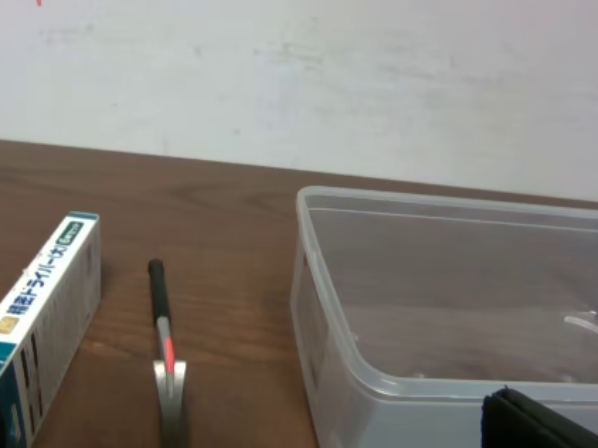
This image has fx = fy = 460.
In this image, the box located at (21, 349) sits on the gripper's left.
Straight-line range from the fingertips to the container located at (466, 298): thirty-six centimetres.
